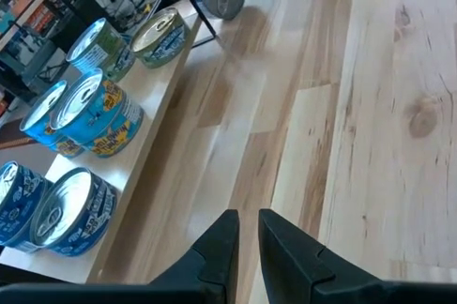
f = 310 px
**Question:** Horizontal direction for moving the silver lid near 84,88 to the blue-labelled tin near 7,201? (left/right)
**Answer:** Left

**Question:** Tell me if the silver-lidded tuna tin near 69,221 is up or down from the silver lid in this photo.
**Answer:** Down

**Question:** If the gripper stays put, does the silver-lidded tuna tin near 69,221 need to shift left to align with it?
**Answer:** No

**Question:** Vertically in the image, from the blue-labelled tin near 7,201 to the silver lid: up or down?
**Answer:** Up

